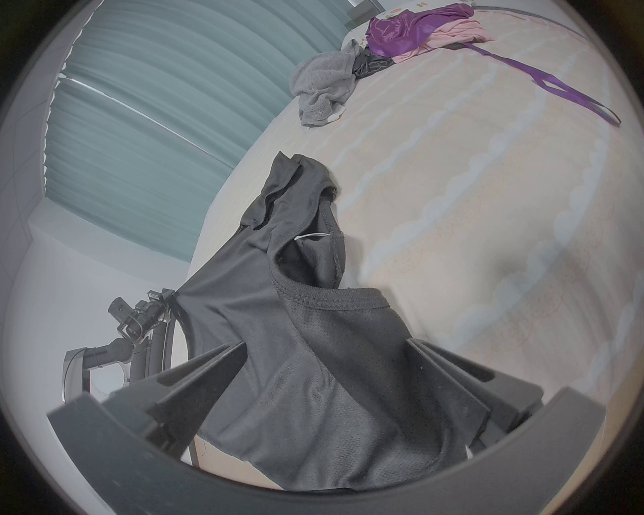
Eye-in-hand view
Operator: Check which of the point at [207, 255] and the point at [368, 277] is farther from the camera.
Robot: I think the point at [207, 255].
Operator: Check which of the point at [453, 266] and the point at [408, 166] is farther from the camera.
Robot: I think the point at [408, 166].
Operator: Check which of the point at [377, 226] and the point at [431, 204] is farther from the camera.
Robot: I think the point at [377, 226].
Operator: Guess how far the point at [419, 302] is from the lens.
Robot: 10.0 cm or so.
